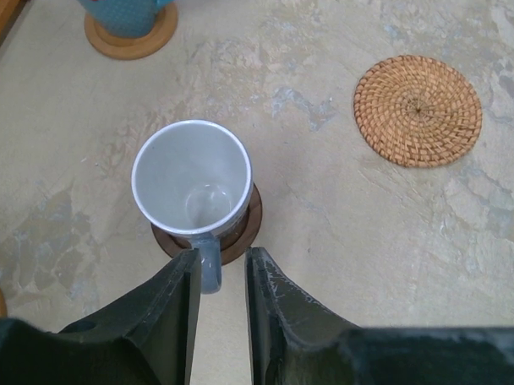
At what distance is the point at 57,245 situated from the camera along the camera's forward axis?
287 millimetres

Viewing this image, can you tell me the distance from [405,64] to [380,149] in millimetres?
87

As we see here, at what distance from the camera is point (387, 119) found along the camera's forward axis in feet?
1.022

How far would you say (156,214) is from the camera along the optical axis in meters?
0.209

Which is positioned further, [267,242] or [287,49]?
[287,49]

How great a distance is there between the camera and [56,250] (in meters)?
0.286

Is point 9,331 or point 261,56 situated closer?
point 9,331

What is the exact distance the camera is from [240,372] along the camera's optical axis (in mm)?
260

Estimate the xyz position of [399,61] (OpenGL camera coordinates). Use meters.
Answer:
(0.126, 0.116, -0.328)

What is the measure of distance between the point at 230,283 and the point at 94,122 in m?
0.186

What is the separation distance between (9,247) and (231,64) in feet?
0.810

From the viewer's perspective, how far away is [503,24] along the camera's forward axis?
13.54 inches

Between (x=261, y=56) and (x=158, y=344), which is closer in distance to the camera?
(x=158, y=344)

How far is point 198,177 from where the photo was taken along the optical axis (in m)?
0.270

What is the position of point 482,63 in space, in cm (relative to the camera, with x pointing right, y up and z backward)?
(20.3, 11.7, -33.3)

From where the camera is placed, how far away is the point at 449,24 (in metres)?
0.345

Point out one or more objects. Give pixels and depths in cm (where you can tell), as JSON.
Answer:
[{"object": "small grey-blue cup", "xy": [192, 177], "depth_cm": 26.4}, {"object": "dark brown coaster", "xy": [251, 218]}]

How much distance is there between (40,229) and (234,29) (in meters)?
0.249
